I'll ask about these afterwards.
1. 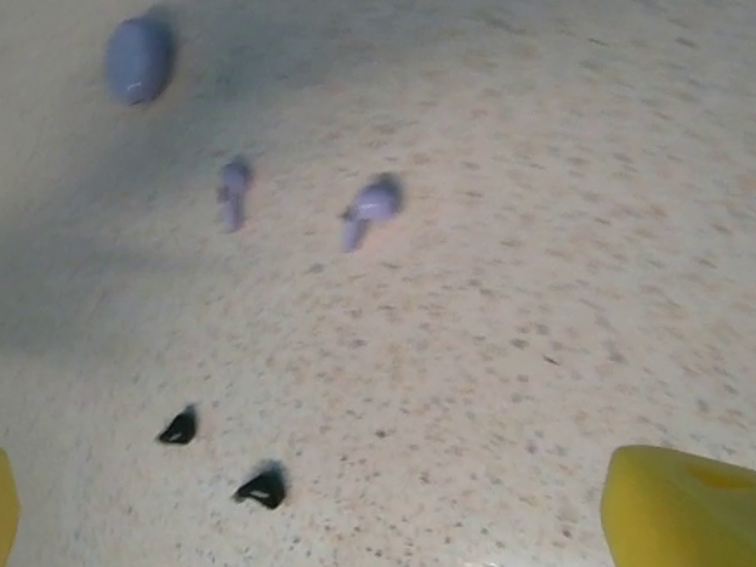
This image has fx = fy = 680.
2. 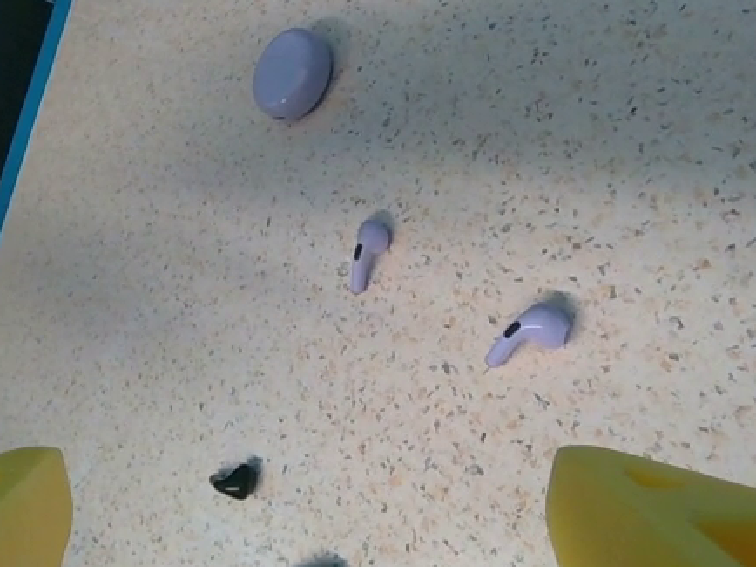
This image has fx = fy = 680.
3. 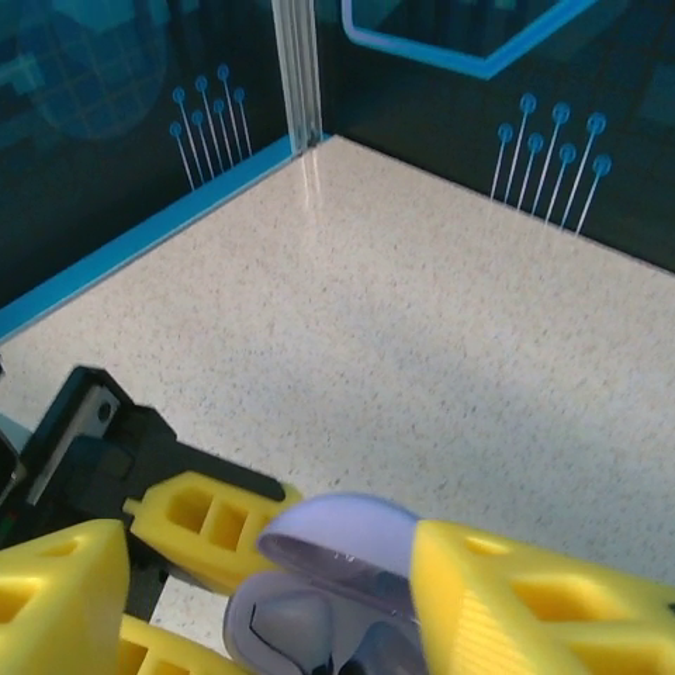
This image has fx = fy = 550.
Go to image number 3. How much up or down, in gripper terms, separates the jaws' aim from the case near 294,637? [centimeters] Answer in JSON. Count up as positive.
{"up_cm": -3.0}
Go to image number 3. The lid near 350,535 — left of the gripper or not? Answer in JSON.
{"result": false}
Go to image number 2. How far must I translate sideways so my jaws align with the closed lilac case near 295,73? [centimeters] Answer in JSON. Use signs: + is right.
{"right_cm": -0.4}
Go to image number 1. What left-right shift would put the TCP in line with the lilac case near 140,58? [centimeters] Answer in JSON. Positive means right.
{"right_cm": -8.9}
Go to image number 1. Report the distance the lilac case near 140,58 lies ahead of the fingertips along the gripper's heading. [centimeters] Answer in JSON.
{"result_cm": 31.0}
